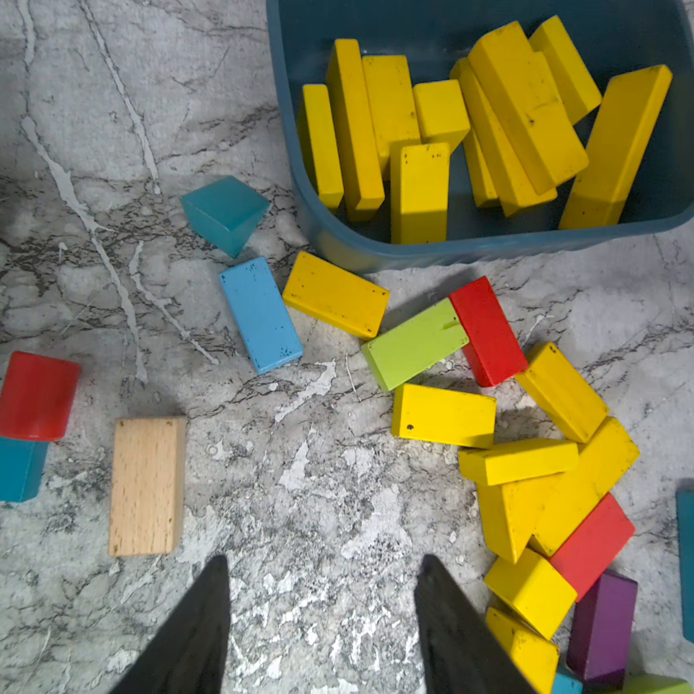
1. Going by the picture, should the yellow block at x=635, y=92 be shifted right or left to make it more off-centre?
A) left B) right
B)
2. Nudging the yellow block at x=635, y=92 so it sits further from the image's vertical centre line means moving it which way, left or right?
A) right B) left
A)
